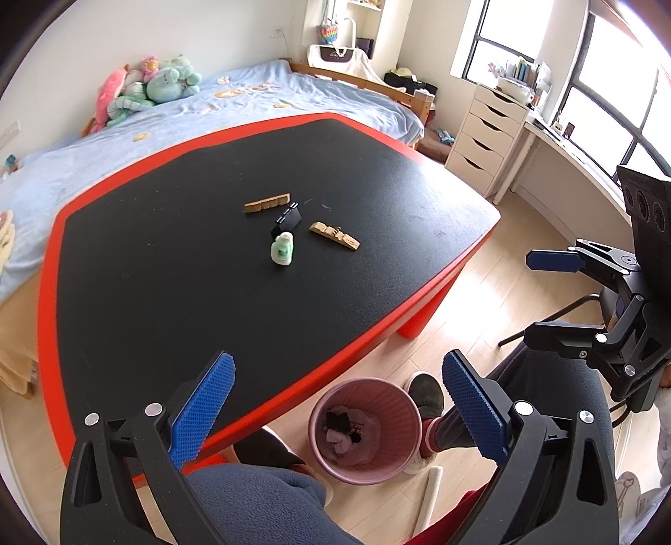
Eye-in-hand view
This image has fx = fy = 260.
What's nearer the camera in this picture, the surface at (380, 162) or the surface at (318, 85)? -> the surface at (380, 162)
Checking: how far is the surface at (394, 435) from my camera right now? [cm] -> The depth is 48.8 centimetres.
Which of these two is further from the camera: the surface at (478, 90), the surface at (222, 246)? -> My answer is the surface at (478, 90).
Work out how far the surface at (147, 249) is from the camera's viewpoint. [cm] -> 24.3 centimetres, roughly.
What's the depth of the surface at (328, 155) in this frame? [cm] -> The camera is 41.4 centimetres from the surface at (328, 155).
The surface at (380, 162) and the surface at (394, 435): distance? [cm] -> Around 55.8 centimetres.
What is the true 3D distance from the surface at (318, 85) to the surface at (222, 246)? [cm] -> Somewhere around 121.6 centimetres.
